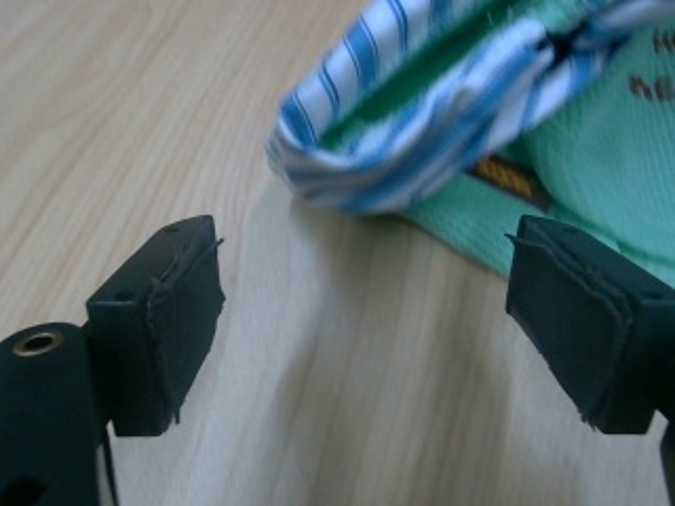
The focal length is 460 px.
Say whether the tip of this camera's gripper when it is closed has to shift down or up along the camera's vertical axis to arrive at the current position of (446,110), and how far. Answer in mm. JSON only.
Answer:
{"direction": "up", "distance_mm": 35}

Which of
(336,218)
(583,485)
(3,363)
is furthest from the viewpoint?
(336,218)

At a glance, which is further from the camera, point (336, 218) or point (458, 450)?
point (336, 218)

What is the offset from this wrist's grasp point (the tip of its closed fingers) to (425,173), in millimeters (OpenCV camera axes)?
(13, -22, 4)

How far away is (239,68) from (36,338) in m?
0.141

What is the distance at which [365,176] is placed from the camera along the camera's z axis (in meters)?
0.115

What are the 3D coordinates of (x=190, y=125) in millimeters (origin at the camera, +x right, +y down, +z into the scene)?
(-55, -48, 170)

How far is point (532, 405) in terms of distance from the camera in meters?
0.112

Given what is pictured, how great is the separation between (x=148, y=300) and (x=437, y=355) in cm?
7.8

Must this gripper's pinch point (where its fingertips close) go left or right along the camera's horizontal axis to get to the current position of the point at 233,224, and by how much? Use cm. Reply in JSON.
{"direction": "left", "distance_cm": 4.3}

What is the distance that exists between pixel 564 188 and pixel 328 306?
2.88 inches

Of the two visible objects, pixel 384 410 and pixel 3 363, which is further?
pixel 384 410

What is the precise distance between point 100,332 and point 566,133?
133 mm

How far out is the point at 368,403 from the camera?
11.8 cm

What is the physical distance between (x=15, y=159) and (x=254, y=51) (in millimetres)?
102

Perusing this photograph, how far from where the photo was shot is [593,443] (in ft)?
0.350

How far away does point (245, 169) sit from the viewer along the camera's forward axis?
15.7cm

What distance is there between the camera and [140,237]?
0.493 feet

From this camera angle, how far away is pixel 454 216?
5.34 inches

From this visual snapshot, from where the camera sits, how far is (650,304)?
0.063m

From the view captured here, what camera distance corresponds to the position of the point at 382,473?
110 millimetres

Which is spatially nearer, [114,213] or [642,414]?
[642,414]

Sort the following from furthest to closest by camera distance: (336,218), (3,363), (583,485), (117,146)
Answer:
(117,146), (336,218), (583,485), (3,363)

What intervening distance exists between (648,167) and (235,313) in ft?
0.419

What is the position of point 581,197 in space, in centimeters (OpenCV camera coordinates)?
(6.6, -1.5, 12.4)

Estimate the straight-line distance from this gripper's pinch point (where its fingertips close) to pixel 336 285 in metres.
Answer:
0.025

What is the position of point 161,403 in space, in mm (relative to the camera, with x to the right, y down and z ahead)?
(-28, 24, 73)
